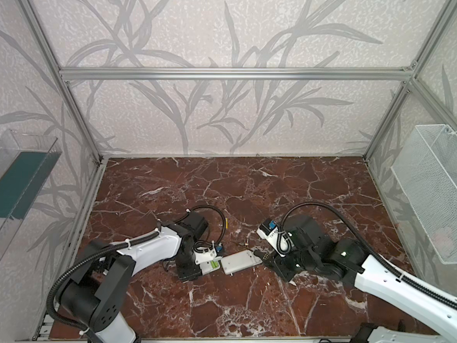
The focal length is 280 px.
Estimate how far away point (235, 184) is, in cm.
115.7
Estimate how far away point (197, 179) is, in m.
1.171
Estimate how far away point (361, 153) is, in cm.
129.3
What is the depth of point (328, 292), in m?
0.876
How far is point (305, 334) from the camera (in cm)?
80.1
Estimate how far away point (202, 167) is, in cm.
121.6
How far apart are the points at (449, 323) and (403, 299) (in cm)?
6.3
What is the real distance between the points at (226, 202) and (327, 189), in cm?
41.5
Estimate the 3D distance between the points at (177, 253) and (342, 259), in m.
0.355
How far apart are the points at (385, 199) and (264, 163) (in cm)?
51.0
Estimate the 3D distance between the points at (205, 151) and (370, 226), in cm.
72.2
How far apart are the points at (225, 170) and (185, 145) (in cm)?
21.6
